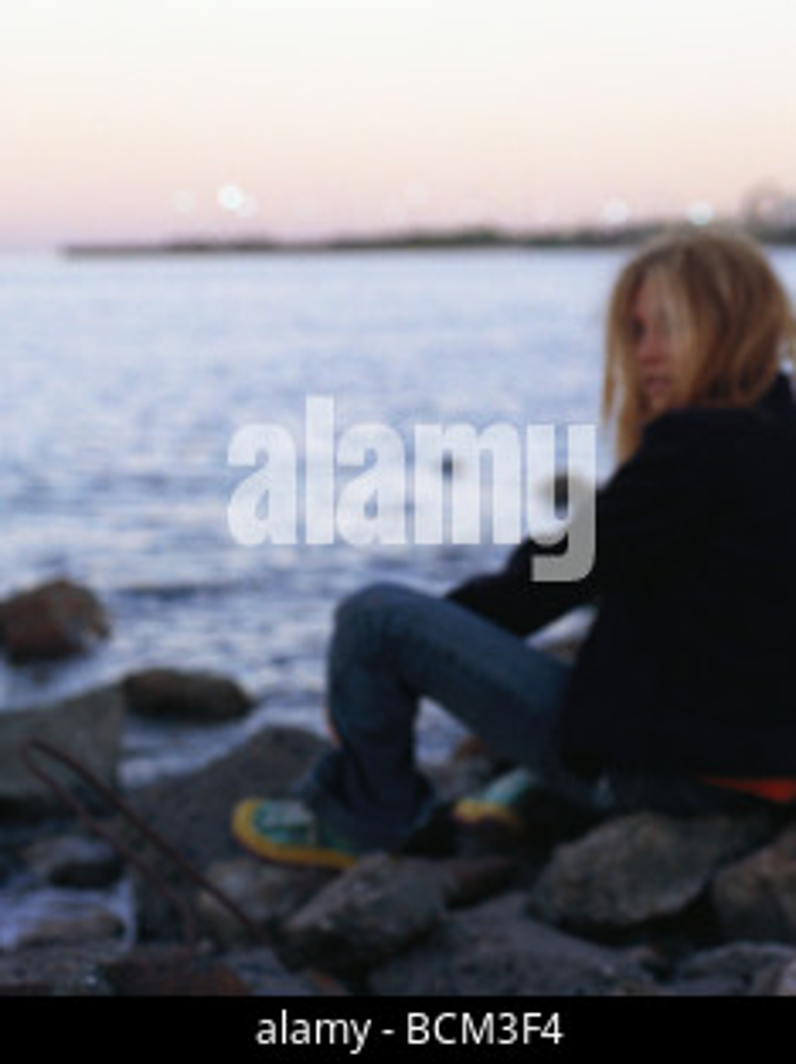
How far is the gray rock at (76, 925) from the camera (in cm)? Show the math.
Endpoints: (17, 939), (125, 928)
Actual size ≈ 26.8 cm
Apparent size = √((125 - 17)² + (939 - 928)²) = 109 px
Focal length ≈ 1550 px
Distance = focal length × actual size / apparent size = 1550 × 26.8 / 109 = 381.1 cm
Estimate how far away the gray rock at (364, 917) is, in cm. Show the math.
Endpoints: (296, 962), (437, 870)
Actual size ≈ 36.7 cm
Apparent size = √((437 - 296)² + (962 - 870)²) = 168 px
Distance = focal length × actual size / apparent size = 1550 × 36.7 / 168 = 338.6 cm
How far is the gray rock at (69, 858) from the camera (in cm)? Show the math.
Endpoints: (25, 862), (124, 862)
Actual size ≈ 26.9 cm
Apparent size = 124 - 25 = 99 px
Distance = focal length × actual size / apparent size = 1550 × 26.9 / 99 = 421.2 cm
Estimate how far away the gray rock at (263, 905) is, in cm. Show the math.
Endpoints: (221, 945), (314, 869)
Actual size ≈ 29.2 cm
Apparent size = √((314 - 221)² + (945 - 869)²) = 120 px
Distance = focal length × actual size / apparent size = 1550 × 29.2 / 120 = 377.2 cm
